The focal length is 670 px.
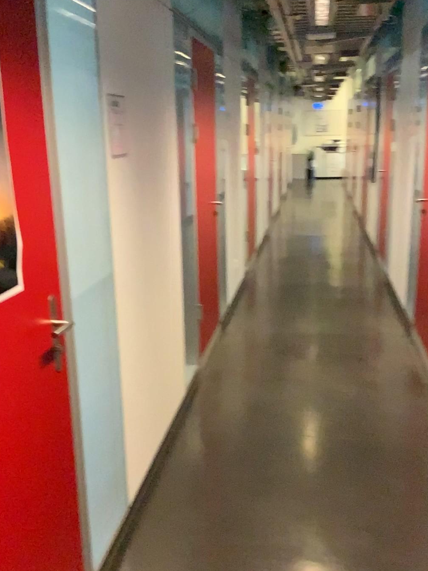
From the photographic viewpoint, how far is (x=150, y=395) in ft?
10.8

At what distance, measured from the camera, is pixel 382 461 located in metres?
3.23

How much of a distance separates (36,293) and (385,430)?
2.35 metres

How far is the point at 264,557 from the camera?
2528 mm

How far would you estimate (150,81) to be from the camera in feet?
10.2

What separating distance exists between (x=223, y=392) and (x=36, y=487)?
2.39 m

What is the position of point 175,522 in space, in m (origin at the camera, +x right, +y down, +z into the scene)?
(-0.16, 0.99, 2.77)

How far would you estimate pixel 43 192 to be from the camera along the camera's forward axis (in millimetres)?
1903

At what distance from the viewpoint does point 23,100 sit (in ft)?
5.63

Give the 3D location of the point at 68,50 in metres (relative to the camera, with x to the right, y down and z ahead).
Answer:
(-0.43, -0.70, 2.04)

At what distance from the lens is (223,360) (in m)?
4.75

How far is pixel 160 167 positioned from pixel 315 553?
1.86 meters

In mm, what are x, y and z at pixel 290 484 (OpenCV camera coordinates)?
(350, 913, 3060)

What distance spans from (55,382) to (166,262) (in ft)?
4.50

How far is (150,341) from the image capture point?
330 centimetres

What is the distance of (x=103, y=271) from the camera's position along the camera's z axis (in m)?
2.39
